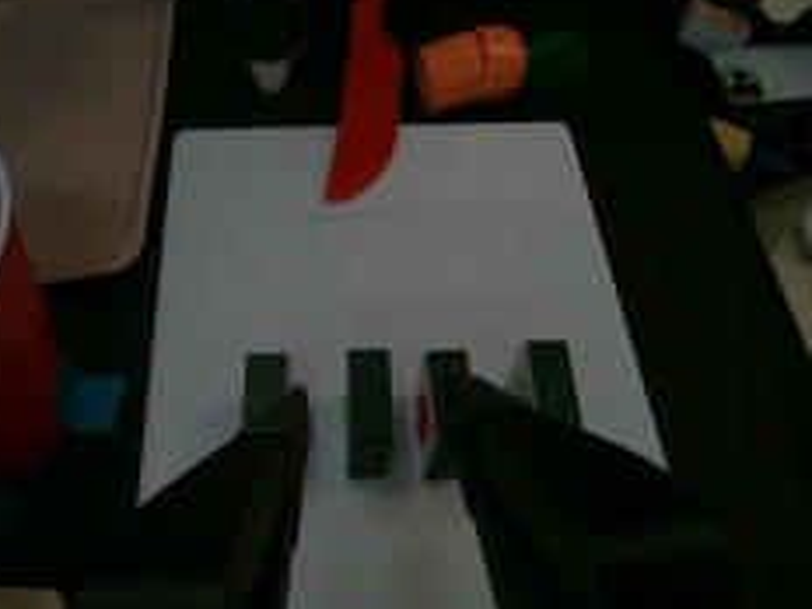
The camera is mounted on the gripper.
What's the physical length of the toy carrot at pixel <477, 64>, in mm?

around 117 mm

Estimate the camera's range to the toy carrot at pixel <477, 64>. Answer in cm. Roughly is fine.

About 34 cm.

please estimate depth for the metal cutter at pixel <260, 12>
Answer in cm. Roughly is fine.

The depth is 38 cm.

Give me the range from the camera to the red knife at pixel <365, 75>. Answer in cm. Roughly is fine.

35 cm.

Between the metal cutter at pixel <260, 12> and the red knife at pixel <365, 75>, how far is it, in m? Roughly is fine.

Estimated: 0.09 m.

